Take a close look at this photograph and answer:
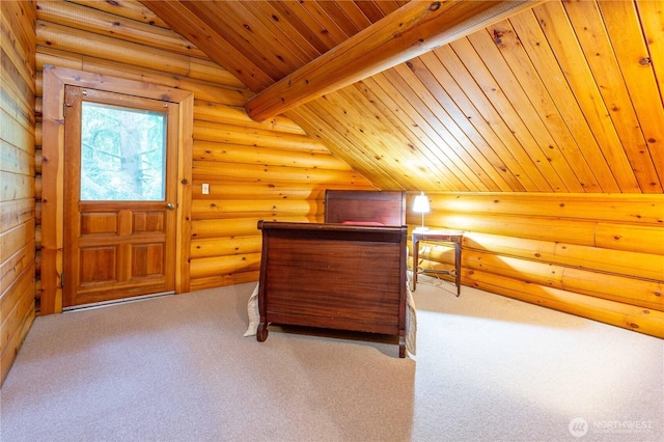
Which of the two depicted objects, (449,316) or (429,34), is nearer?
(429,34)

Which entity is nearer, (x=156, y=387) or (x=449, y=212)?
(x=156, y=387)

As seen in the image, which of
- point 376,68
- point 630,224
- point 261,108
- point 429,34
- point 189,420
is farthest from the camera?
point 261,108

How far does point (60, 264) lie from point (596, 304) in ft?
15.5

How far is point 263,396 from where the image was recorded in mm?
1917

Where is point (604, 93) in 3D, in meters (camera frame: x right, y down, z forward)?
(1.69, -0.79, 2.22)

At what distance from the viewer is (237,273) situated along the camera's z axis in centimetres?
422

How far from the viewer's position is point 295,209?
15.2 ft

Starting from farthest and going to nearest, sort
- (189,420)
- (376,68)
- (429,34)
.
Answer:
(376,68) > (429,34) > (189,420)

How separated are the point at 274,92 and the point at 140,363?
264 centimetres

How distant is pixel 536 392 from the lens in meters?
1.99

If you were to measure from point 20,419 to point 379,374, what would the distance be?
5.97 ft

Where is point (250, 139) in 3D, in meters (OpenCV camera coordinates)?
(-0.95, -0.95, 4.20)

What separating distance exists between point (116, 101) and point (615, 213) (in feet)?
14.9

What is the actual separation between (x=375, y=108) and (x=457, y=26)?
1.54 meters

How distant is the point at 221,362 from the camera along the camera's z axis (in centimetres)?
229

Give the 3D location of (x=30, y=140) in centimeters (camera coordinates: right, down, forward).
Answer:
(-238, -63, 283)

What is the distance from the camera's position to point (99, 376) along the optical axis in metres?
2.10

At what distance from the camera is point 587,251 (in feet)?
10.7

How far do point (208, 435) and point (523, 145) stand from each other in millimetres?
3020

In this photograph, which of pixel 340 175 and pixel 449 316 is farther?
pixel 340 175

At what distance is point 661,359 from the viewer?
2441 mm

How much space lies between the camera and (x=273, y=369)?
221 cm
